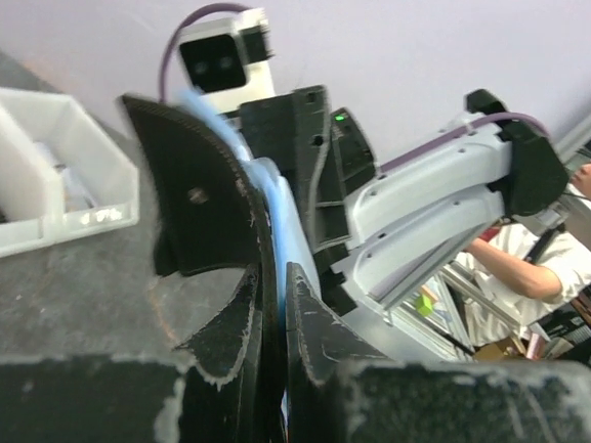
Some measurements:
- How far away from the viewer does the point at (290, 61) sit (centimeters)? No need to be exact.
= 70
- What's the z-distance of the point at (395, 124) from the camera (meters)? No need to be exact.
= 0.74
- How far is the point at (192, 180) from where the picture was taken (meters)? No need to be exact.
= 0.16
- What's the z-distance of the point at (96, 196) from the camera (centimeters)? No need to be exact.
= 54
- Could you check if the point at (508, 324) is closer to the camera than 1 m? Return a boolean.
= false
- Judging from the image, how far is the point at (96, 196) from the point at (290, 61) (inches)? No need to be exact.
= 14
